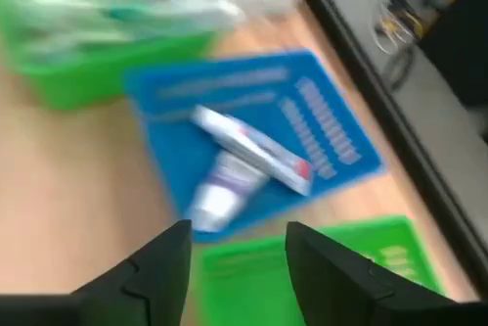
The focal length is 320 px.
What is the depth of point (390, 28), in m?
2.016
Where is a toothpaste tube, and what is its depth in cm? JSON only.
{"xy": [239, 137], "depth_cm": 24.1}
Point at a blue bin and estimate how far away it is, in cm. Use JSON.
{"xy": [273, 89], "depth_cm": 26.7}
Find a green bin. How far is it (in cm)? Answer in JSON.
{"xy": [249, 311], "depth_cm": 20.7}
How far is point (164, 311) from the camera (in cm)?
7.0
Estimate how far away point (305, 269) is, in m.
0.088
